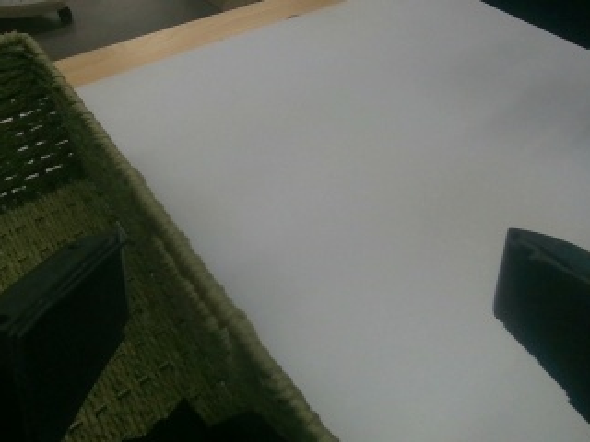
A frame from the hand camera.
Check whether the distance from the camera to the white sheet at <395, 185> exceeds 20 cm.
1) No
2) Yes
2)
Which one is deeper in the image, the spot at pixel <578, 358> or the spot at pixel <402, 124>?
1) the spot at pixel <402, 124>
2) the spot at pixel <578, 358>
1)
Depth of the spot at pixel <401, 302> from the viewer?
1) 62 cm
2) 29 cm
2)
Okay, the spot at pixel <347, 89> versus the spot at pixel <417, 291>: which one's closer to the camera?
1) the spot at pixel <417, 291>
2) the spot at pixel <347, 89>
1)
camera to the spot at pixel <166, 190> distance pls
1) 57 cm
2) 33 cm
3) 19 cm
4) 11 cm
2)
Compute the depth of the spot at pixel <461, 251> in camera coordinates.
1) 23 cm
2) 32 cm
2)
